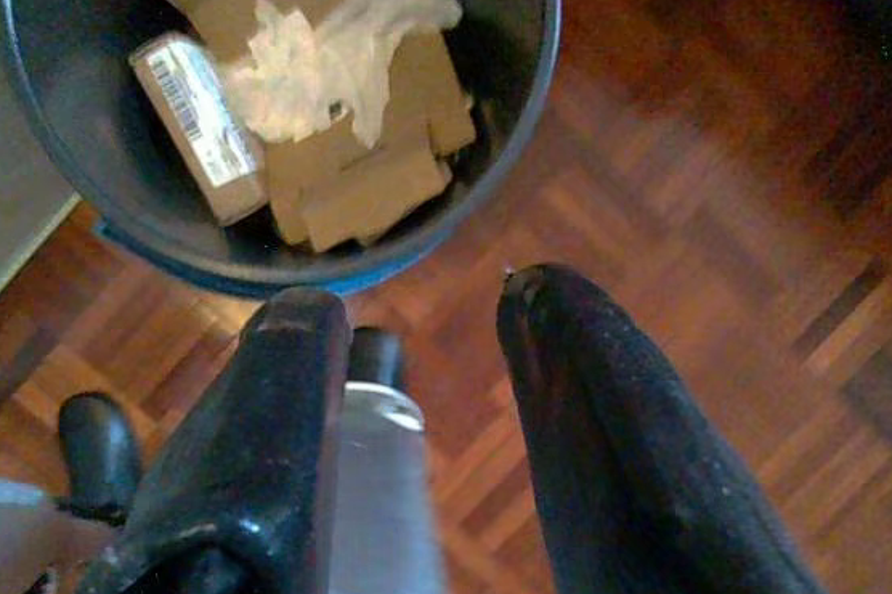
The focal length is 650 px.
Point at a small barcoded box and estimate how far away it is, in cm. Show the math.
Pixel: (198, 113)
Edges: (158, 39), (254, 211)
Size in pixels = √((254 - 158)² + (211 - 39)²) = 197 px
Actual size ≈ 13.3 cm
Depth = focal length · actual size / size in pixels = 650 · 13.3 / 197 = 43.9 cm
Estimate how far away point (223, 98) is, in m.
0.466
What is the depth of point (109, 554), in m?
0.061
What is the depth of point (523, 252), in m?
0.651
